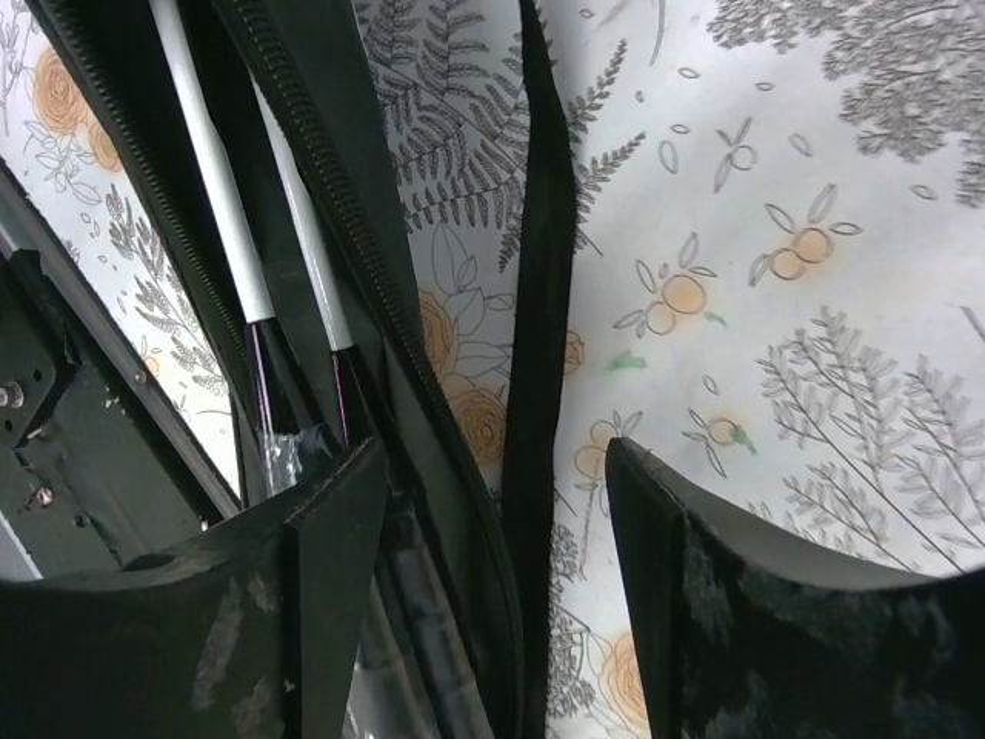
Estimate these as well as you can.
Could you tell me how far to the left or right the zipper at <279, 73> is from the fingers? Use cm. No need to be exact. left 4 cm
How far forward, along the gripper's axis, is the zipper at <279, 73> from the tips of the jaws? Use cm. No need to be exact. 4 cm
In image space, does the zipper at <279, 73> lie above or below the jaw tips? above
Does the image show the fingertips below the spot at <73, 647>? no
